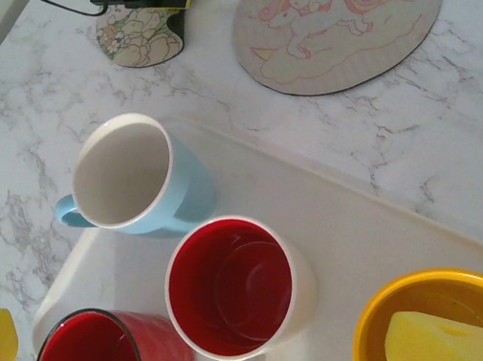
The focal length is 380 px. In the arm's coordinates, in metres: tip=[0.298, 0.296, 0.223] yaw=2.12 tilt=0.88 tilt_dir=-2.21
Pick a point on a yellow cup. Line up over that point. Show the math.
Yellow cup: at (452, 296)
Spot straight below the gripper: (319, 330)
Error right in the image ≈ 0.084 m
Error up in the image ≈ 0.020 m
Image right, in the arm's axes = (cos(yaw), sin(yaw)) = (cos(2.12), sin(2.12)) = (-0.522, 0.853)
Image up, in the arm's axes = (-sin(yaw), cos(yaw)) = (-0.853, -0.522)
Move = error right × image right + error up × image up = 0.084 × (-0.522, 0.853) + 0.020 × (-0.853, -0.522) = (-0.061, 0.061) m
Goal = tip + move = (0.298, 0.296) + (-0.061, 0.061) = (0.237, 0.357) m
Length of the move = √((-0.061)² + 0.061²) = 0.086 m
Lined up before moving (within 0.02 m)? 0.086 ≥ 0.02, so no
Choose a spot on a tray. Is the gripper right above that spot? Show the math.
Tray: at (362, 241)
Spot straight below the gripper: (319, 330)
Error right in the image ≈ 0.037 m
Error up in the image ≈ 0.061 m
Image right, in the arm's axes = (cos(yaw), sin(yaw)) = (cos(2.12), sin(2.12)) = (-0.522, 0.853)
Image up, in the arm's axes = (-sin(yaw), cos(yaw)) = (-0.853, -0.522)
Move = error right × image right + error up × image up = 0.037 × (-0.522, 0.853) + 0.061 × (-0.853, -0.522) = (-0.071, 0.000) m
Goal = tip + move = (0.298, 0.296) + (-0.071, 0.000) = (0.227, 0.296) m
Length of the move = √((-0.071)² + 0.000²) = 0.071 m
Lined up (within 0.02 m)? 0.071 ≥ 0.02, so no
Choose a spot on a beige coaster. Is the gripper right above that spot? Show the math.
Beige coaster: at (327, 19)
Spot straight below the gripper: (319, 330)
Error right in the image ≈ 0.037 m
Error up in the image ≈ 0.263 m
Image right, in the arm's axes = (cos(yaw), sin(yaw)) = (cos(2.12), sin(2.12)) = (-0.522, 0.853)
Image up, in the arm's axes = (-sin(yaw), cos(yaw)) = (-0.853, -0.522)
Move = error right × image right + error up × image up = 0.037 × (-0.522, 0.853) + 0.263 × (-0.853, -0.522) = (-0.244, -0.106) m
Goal = tip + move = (0.298, 0.296) + (-0.244, -0.106) = (0.054, 0.190) m
Length of the move = √((-0.244)² + (-0.106)²) = 0.266 m
Lined up (within 0.02 m)? 0.266 ≥ 0.02, so no
